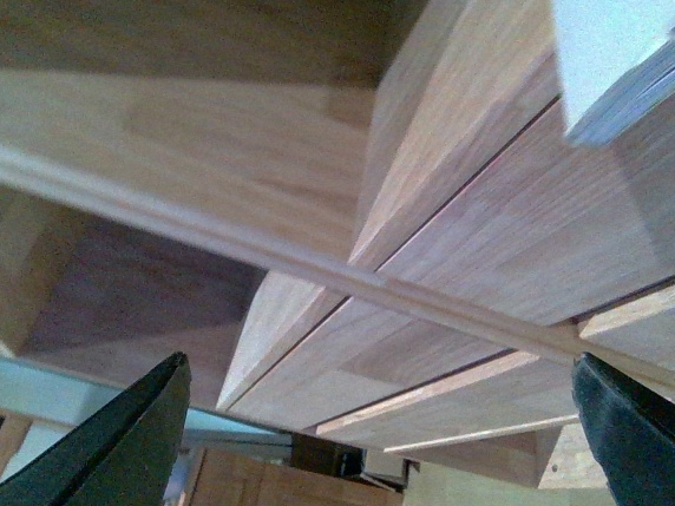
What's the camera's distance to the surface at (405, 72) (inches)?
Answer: 12.7 in, roughly.
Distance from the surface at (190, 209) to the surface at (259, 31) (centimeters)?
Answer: That's roughly 17.5 cm.
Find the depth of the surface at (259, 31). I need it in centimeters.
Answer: Estimated at 36.9 cm.
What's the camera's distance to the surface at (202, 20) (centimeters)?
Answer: I'd estimate 35.1 cm.
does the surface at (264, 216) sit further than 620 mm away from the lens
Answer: nope
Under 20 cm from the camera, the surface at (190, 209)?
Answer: nope
